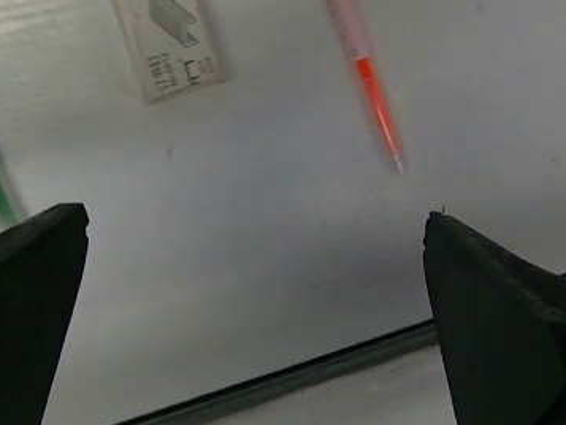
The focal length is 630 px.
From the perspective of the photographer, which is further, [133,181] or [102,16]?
[133,181]

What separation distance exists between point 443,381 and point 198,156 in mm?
160

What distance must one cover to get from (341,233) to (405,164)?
0.136 ft

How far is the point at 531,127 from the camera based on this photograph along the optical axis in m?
0.285

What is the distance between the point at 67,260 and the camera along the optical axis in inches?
5.49

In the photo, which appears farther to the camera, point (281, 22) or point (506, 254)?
point (281, 22)

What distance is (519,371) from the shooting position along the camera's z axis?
9.3 cm

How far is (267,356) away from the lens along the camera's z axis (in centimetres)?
28.5

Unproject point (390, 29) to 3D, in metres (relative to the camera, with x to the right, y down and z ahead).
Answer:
(0.045, -0.077, 0.256)

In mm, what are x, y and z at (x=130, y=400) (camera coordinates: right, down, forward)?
(-66, 80, 274)

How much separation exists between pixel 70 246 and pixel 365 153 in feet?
0.512

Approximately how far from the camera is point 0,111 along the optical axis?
0.752ft

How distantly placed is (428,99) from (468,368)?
0.174 metres

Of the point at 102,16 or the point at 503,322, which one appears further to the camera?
the point at 102,16

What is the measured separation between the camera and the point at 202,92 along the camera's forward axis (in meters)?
0.245

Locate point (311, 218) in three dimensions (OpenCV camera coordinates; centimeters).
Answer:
(1.2, 0.2, 27.1)

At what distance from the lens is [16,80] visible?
0.746 feet

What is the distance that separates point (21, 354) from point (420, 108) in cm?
20.0

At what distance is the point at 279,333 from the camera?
283 mm

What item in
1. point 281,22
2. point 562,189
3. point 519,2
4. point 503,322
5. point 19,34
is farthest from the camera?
point 562,189

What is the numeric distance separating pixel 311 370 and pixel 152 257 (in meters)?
0.091

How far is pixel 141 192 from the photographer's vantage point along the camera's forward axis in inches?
9.86

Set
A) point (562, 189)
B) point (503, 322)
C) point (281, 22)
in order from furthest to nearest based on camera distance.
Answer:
point (562, 189)
point (281, 22)
point (503, 322)
